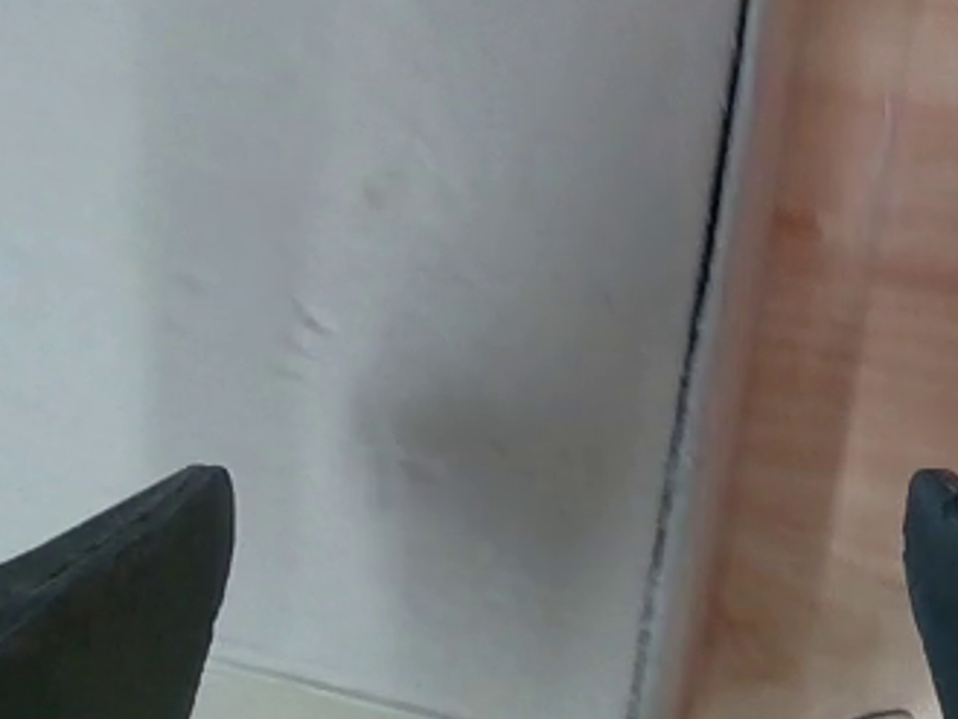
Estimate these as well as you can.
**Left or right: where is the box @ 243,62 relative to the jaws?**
Left.

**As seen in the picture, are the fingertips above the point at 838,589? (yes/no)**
Yes.

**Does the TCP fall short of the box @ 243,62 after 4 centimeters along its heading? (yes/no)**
Yes.

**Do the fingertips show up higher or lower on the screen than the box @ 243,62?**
Lower.

